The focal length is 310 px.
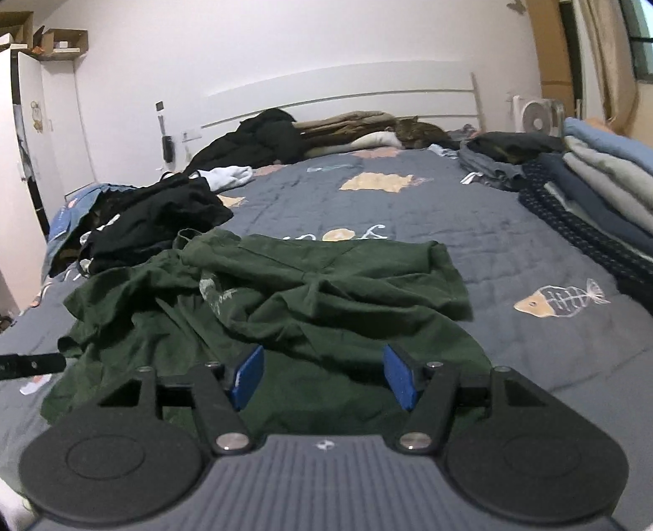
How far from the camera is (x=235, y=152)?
1427mm

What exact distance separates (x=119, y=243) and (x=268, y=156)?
3.341 ft

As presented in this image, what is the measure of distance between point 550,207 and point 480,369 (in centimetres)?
42.2

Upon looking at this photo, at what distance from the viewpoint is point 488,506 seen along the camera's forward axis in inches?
1.29

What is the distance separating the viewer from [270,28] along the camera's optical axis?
4.883 ft

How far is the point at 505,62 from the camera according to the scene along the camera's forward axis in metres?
1.440

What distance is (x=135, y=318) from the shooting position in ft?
1.163

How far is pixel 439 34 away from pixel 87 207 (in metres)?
2.049

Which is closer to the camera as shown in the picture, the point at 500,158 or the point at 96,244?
the point at 96,244

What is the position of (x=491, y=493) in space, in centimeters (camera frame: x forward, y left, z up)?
(3.5, -2.7, -3.6)

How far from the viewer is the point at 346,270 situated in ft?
1.181

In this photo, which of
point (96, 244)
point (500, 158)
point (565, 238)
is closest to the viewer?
point (565, 238)

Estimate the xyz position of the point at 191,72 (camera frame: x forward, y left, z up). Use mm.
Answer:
(1629, 879, 1283)

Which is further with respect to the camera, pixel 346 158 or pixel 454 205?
pixel 346 158

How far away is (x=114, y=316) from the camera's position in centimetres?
33.3

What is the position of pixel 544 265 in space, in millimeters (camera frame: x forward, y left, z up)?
(354, -301, 3)

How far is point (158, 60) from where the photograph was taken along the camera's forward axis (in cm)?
157.9

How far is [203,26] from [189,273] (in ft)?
6.560

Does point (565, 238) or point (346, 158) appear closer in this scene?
point (565, 238)

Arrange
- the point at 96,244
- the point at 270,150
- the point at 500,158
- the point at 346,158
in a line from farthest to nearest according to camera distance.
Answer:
the point at 270,150, the point at 346,158, the point at 500,158, the point at 96,244

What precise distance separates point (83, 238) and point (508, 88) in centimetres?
229.4

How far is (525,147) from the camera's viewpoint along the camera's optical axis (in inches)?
24.88

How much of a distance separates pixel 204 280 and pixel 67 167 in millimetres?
2337
